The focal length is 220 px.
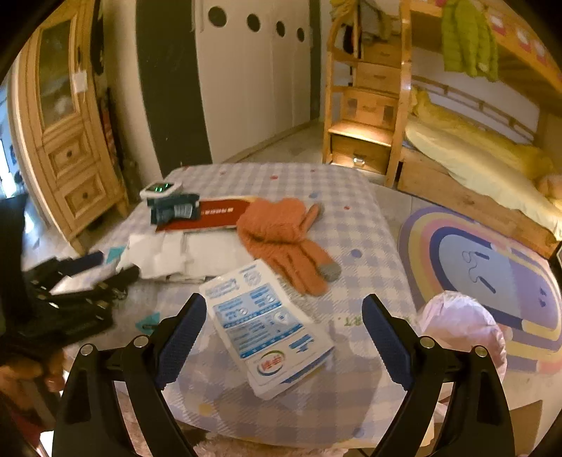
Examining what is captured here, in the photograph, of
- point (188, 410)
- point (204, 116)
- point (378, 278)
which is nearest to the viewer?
point (188, 410)

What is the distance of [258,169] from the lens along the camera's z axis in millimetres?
429

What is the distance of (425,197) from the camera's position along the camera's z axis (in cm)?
108.7

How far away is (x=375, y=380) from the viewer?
0.14m

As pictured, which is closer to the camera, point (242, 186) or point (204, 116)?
point (242, 186)

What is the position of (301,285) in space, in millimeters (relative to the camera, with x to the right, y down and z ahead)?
(18, 46, 212)

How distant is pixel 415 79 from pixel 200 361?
8.927ft

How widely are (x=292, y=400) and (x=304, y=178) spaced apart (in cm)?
35.3

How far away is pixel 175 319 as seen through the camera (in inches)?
3.22

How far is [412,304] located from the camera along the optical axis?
204 millimetres

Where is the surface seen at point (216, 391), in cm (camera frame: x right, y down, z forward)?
(-5.5, 12.3, 13.9)

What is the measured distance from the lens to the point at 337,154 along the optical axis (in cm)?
139.8

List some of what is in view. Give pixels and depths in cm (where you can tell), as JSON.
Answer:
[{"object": "pink-lined bin", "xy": [460, 323], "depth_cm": 35.0}, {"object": "rainbow rug", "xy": [492, 253]}, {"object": "blue-and-white milk carton", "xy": [267, 327], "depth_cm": 14.8}]

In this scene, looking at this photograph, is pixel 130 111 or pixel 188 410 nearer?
pixel 188 410

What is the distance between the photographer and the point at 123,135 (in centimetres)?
96.7

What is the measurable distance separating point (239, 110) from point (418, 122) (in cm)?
127.2

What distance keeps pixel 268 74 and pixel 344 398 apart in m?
1.91

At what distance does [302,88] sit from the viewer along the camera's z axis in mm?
1847
